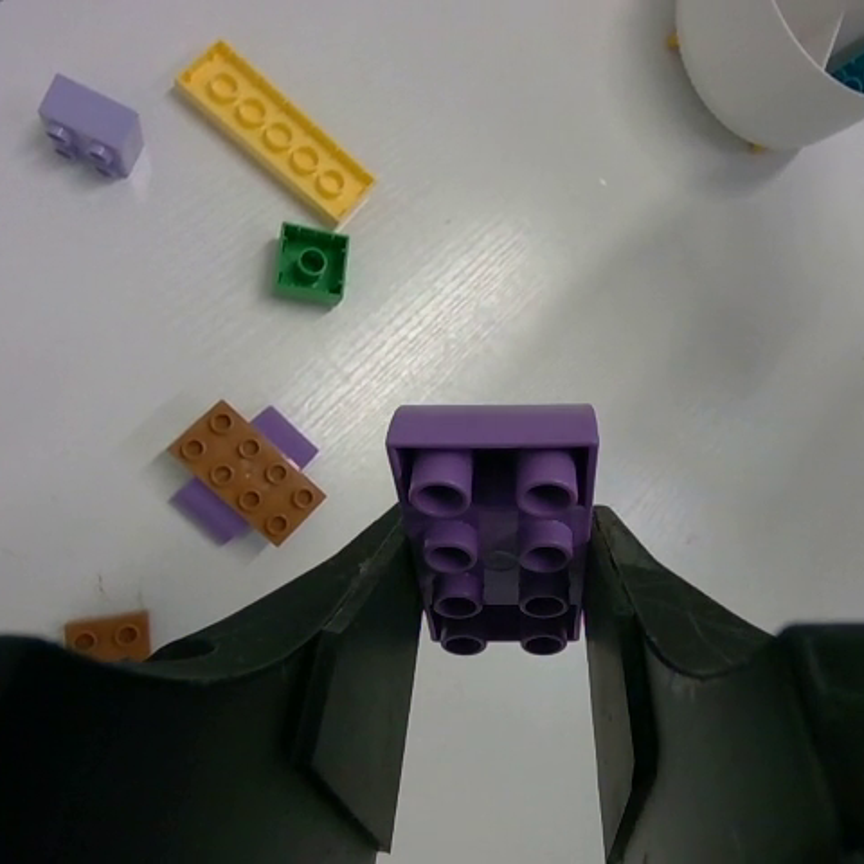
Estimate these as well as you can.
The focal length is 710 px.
For a 6.9 cm opening, is the lilac brick located at <494, 477> narrow enough?
Yes
Tell me if the green brick located at <314, 256> is wider than 1.6 cm.
Yes
Which one's further back, the green brick located at <314, 256> or the lilac brick located at <494, 477>?
The green brick sits farther back.
